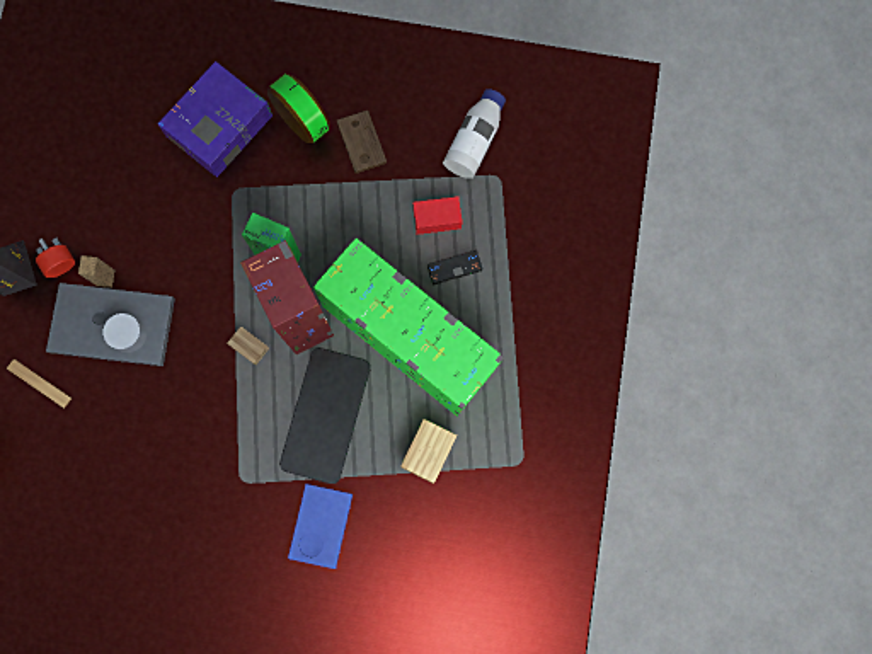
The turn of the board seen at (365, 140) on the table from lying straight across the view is 70°.
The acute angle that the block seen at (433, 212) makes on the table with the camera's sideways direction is 8°.
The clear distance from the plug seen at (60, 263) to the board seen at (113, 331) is 12 mm.
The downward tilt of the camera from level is 80°.
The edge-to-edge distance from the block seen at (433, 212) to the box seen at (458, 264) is 35 mm.
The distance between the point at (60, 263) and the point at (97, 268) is 60 mm.
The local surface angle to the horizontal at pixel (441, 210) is 0°.
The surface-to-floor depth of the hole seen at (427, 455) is 3 mm.
